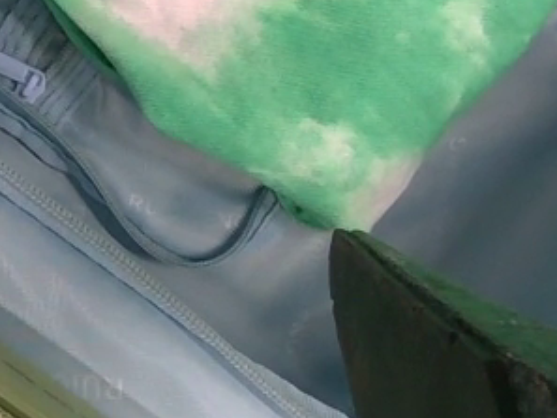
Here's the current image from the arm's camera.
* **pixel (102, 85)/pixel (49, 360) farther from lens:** pixel (102, 85)
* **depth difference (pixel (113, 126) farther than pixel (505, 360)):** 189 mm
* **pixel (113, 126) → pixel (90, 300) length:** 102 mm
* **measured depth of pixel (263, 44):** 255 mm
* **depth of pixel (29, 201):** 190 mm
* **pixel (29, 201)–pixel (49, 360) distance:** 40 mm
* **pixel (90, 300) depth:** 198 mm
